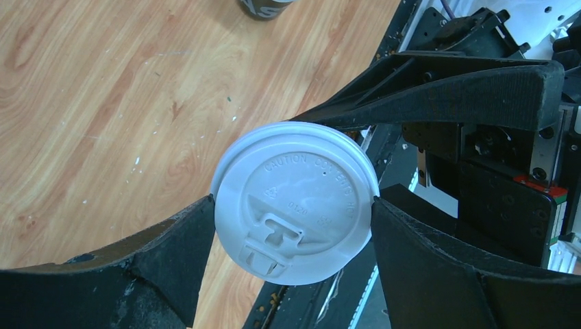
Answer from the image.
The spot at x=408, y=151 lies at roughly 47.1 centimeters from the camera.
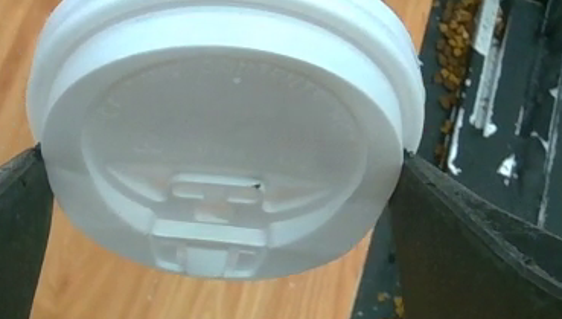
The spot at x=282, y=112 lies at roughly 12.5 centimeters from the camera.
